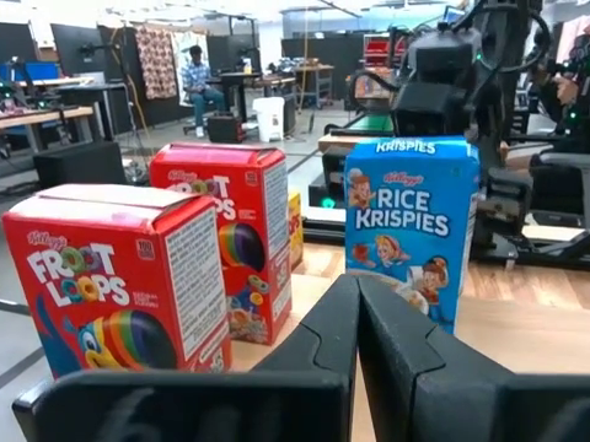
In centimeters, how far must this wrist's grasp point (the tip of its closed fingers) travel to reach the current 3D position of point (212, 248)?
8.4

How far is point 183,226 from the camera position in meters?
0.152

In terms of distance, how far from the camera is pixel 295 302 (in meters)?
0.312

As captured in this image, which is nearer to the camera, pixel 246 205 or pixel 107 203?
pixel 107 203

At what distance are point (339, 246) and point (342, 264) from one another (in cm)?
7.3

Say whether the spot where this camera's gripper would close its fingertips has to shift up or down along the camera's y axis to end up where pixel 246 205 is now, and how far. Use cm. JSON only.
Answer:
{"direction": "up", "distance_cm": 2.9}

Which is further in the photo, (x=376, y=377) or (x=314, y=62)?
(x=314, y=62)

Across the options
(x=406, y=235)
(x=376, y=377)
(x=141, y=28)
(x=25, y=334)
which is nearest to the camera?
(x=376, y=377)

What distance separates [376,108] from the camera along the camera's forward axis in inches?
79.17

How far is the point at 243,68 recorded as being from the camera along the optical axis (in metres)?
4.793

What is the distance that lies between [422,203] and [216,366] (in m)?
0.133

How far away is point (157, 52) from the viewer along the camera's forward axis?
451.3 centimetres

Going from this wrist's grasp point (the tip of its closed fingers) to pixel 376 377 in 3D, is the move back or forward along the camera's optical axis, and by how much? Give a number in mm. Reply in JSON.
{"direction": "back", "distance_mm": 29}

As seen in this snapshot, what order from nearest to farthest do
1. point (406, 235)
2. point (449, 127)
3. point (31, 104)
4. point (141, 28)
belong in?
point (406, 235)
point (449, 127)
point (31, 104)
point (141, 28)

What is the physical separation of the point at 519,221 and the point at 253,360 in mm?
229

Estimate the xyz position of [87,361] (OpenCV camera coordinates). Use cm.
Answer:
(-9.2, 6.3, 18.3)

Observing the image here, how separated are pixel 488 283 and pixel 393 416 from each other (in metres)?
0.597

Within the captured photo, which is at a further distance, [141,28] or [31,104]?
[141,28]

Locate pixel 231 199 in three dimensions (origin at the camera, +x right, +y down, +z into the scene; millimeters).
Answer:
(-34, -12, 222)

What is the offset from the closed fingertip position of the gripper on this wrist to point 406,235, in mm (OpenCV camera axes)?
(45, -12, 113)

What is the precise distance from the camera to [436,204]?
0.209 metres

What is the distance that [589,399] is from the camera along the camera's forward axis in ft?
0.109

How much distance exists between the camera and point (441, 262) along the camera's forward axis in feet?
0.722

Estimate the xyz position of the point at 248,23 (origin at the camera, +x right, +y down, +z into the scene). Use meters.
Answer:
(-0.543, -2.358, 4.811)

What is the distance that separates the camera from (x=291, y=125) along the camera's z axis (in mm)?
5270

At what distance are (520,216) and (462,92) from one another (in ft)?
0.355

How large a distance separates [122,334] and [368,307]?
12.4cm
